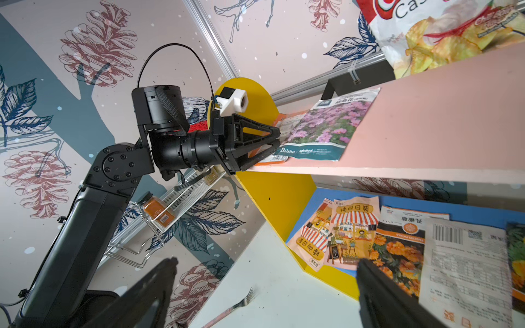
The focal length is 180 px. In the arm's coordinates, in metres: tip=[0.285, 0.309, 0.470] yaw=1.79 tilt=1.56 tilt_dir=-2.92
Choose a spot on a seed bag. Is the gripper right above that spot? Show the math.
Seed bag: pixel (327, 128)
Spot straight below the gripper: (305, 321)
Gap right in the image: about 0.085 m
Gap up in the image: about 0.211 m
Image right, in the arm's axes = (cos(yaw), sin(yaw)) = (cos(1.79), sin(1.79)) = (-0.217, 0.976)
Image up, in the arm's axes = (-sin(yaw), cos(yaw)) = (-0.976, -0.217)
Move = gap right * image right + gap up * image up = 0.085 * (-0.217, 0.976) + 0.211 * (-0.976, -0.217) = (-0.224, 0.037) m
Target = tip + move = (0.285, 0.309) + (-0.224, 0.037) = (0.061, 0.346) m
Distance to move = sqrt((-0.224)^2 + 0.037^2) = 0.227 m
Lined up (within 0.02 m)? 0.227 >= 0.02, so no
